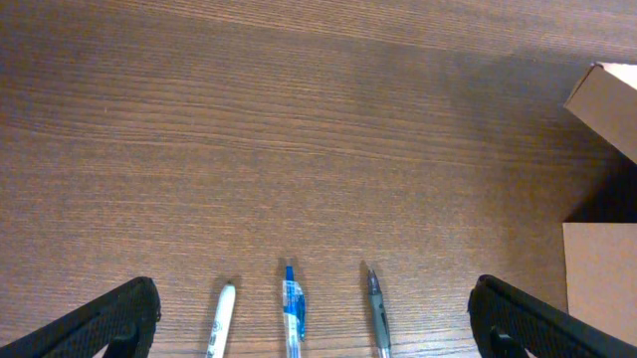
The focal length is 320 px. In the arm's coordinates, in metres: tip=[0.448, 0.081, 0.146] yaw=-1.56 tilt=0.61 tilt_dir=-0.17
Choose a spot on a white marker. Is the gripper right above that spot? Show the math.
White marker: at (226, 297)
Going straight down, the gripper lands at: (292, 252)
Offset right in the image ≈ -0.046 m
Offset up in the image ≈ -0.032 m
Image right, in the arm's axes = (cos(yaw), sin(yaw)) = (cos(-1.56), sin(-1.56)) = (0.011, -1.000)
Image up, in the arm's axes = (-sin(yaw), cos(yaw)) = (1.000, 0.011)
Move = offset right × image right + offset up × image up = -0.046 × (0.011, -1.000) + (-0.032) × (1.000, 0.011) = (-0.033, 0.046) m
Target = tip + move = (0.448, 0.081) + (-0.033, 0.046) = (0.415, 0.127) m
Distance to move = √((-0.033)² + 0.046²) = 0.057 m
Lined up (within 0.02 m)? 0.057 ≥ 0.02, so no
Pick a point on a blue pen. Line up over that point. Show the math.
Blue pen: at (293, 292)
Going straight down, the gripper lands at: (292, 252)
Offset right in the image ≈ 0.002 m
Offset up in the image ≈ -0.029 m
Image right, in the arm's axes = (cos(yaw), sin(yaw)) = (cos(-1.56), sin(-1.56)) = (0.011, -1.000)
Image up, in the arm's axes = (-sin(yaw), cos(yaw)) = (1.000, 0.011)
Move = offset right × image right + offset up × image up = 0.002 × (0.011, -1.000) + (-0.029) × (1.000, 0.011) = (-0.029, -0.002) m
Target = tip + move = (0.448, 0.081) + (-0.029, -0.002) = (0.419, 0.079) m
Distance to move = √((-0.029)² + (-0.002)²) = 0.029 m
Lined up already (within 0.02 m)? 0.029 ≥ 0.02, so no
